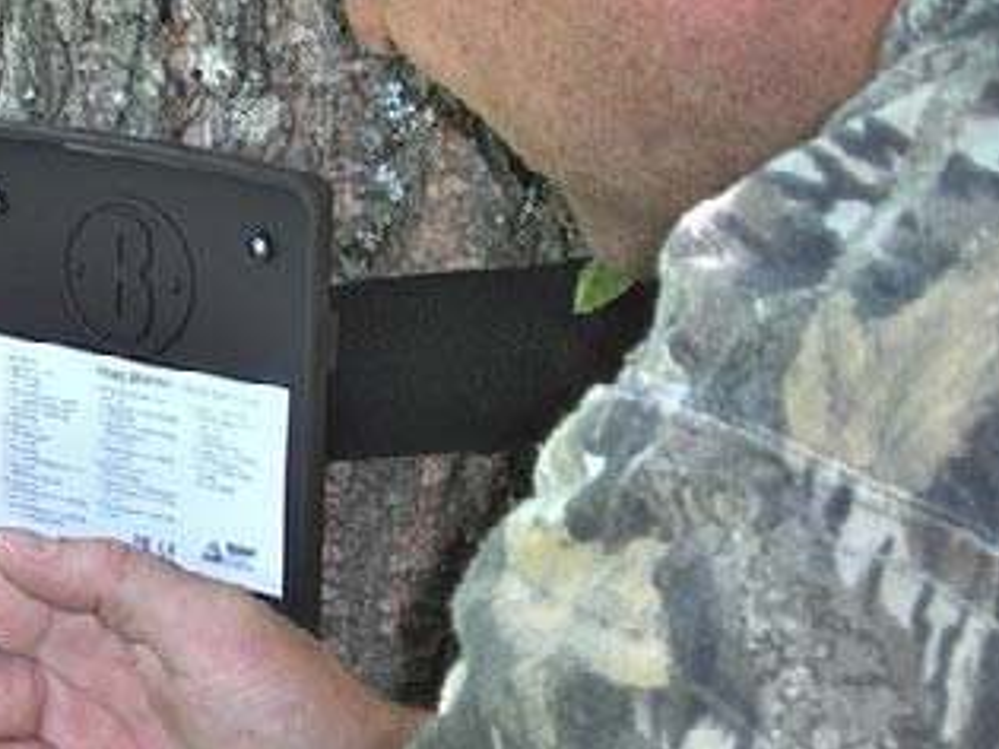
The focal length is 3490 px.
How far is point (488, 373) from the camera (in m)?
2.05
